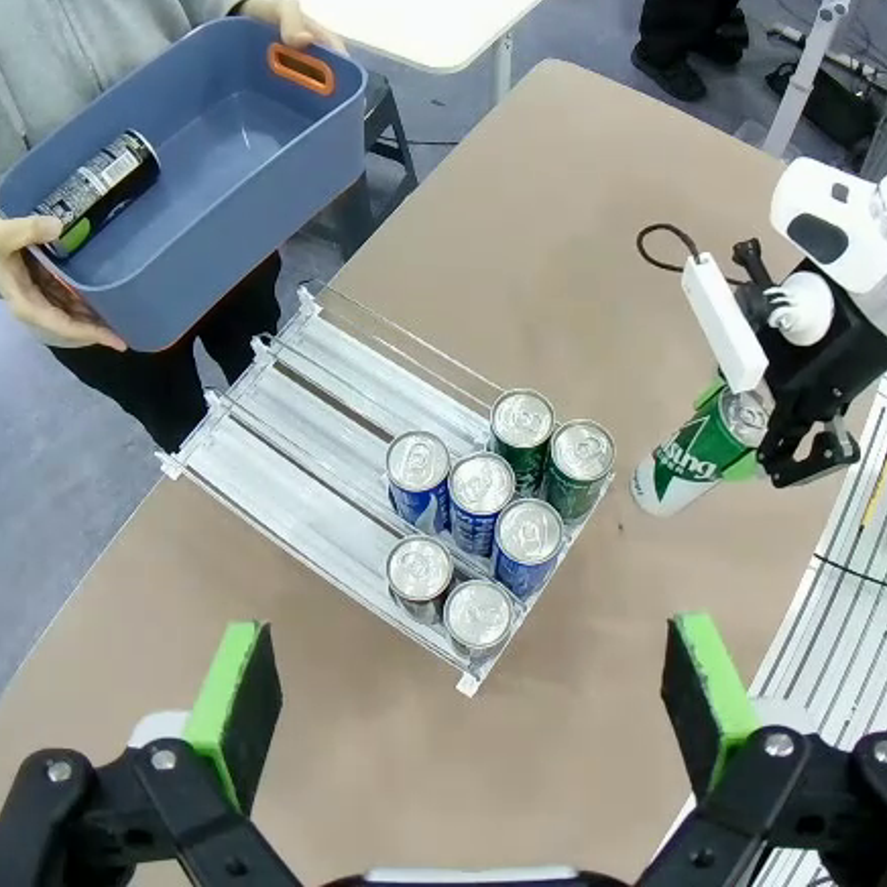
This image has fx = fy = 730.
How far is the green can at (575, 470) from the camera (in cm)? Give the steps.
Real size ≈ 4.6 cm
Opposite edges: (549, 458), (602, 483)
Size in the image = √((602 − 549)² + (483 − 458)²) = 59 px
Distance from the camera = focal length × real size / size in the image = 730 × 4.6 / 59 = 56.9 cm
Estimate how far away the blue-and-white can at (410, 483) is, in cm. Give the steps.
Real size ≈ 4.4 cm
Opposite edges: (389, 483), (446, 483)
Size in the image = 446 − 389 = 57 px
Distance from the camera = focal length × real size / size in the image = 730 × 4.4 / 57 = 56.4 cm
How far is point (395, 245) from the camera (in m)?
0.829
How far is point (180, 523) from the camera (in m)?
0.682
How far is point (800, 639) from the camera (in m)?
0.770
